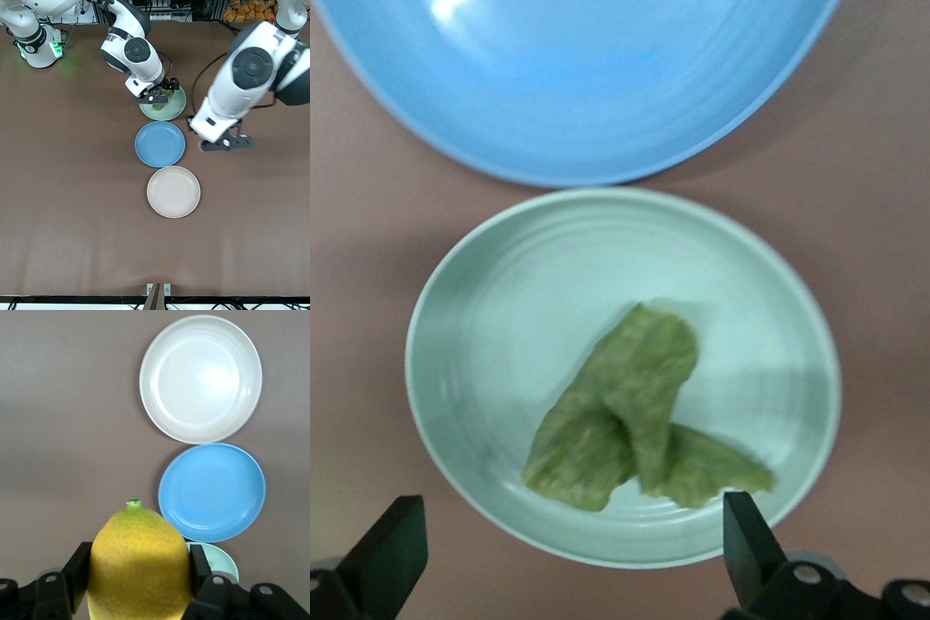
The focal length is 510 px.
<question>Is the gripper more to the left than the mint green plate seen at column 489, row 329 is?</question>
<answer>no</answer>
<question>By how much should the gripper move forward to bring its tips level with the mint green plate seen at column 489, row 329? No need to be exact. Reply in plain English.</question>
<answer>I'd say 9 centimetres.</answer>
